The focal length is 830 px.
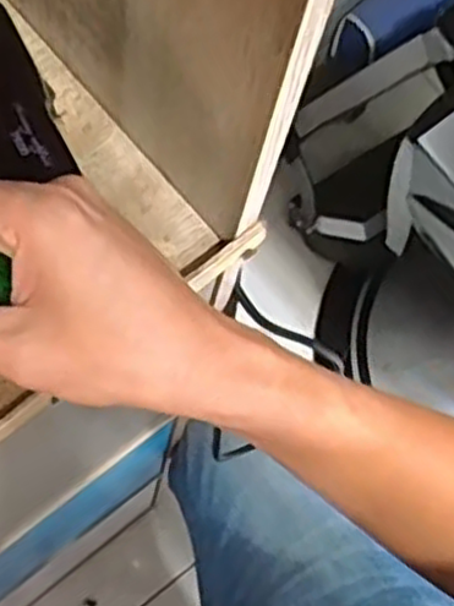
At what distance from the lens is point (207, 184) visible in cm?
38.3

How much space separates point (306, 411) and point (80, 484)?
1.116 feet

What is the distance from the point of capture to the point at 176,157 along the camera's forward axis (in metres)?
0.390

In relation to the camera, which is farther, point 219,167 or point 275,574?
point 275,574

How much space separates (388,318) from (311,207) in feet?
0.664

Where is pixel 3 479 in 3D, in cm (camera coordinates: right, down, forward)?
(-16.9, 13.3, 60.7)

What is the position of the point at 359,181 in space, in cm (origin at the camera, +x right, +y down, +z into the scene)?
(17.8, -16.1, 121.8)

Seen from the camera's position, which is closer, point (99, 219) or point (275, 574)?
point (99, 219)

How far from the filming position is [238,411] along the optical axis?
328 mm

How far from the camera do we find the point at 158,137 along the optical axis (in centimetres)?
39.4

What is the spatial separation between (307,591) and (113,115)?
40.9cm

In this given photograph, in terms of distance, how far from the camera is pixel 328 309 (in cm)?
133.0

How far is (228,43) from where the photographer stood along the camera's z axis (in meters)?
0.300

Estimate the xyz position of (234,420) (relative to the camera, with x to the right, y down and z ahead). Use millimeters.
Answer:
(3, 47, 330)

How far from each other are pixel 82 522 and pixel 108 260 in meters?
0.936

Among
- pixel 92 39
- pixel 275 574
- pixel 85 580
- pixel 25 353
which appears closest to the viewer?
pixel 25 353

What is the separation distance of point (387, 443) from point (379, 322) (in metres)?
0.959

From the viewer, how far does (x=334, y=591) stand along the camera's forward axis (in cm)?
64.6

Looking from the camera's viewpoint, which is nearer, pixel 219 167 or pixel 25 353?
pixel 25 353

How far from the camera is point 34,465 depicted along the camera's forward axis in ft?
2.024

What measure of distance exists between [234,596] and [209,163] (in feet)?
1.393

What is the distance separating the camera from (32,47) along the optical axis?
16.93 inches

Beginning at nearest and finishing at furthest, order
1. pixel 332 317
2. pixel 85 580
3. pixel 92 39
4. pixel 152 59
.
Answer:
pixel 152 59 < pixel 92 39 < pixel 85 580 < pixel 332 317
